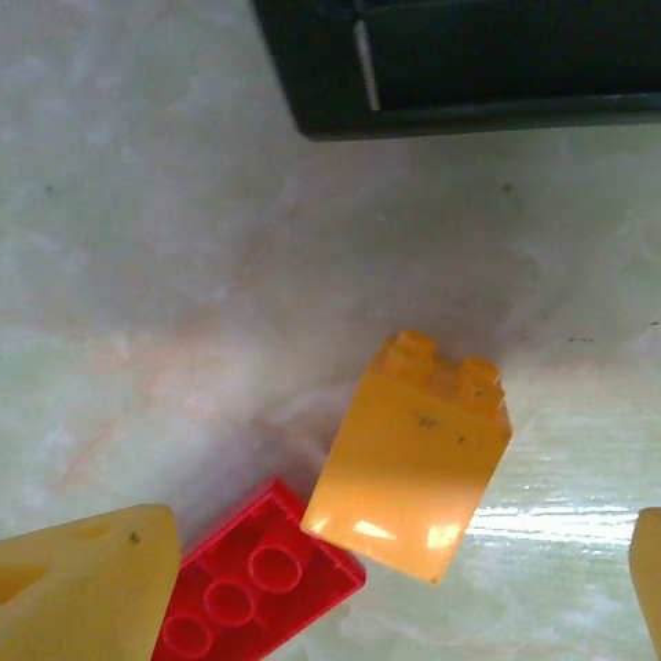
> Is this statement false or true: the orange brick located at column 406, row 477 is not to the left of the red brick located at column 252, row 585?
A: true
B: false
A: true
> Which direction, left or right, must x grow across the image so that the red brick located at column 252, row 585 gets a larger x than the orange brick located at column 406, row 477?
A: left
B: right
A: left
